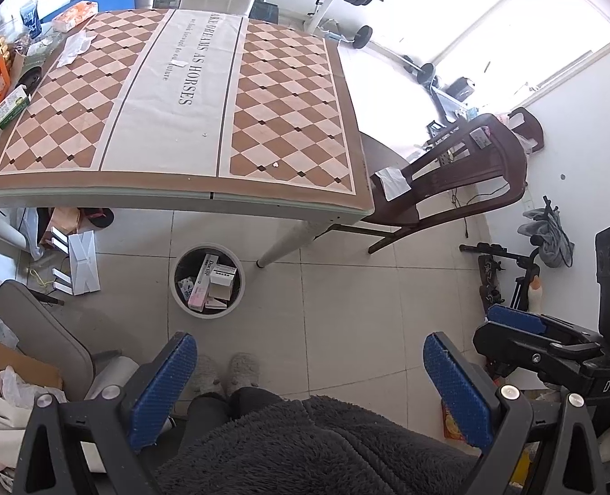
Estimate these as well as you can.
viewer distance to the table at (81,201)	15.3 inches
the surface at (540,190) vs the surface at (353,86) nearer	The surface at (540,190)
distance from the surface at (380,128) to the table at (81,201)	77.5 inches
depth of the surface at (397,290)	58.5 inches
camera-to-surface at (502,336) distance	4.6 inches
Euclidean distance the surface at (502,336) to the surface at (247,208)	18.8 inches
distance camera to the surface at (247,208)	20.6 inches
the surface at (267,176) camera distance	20.2 inches
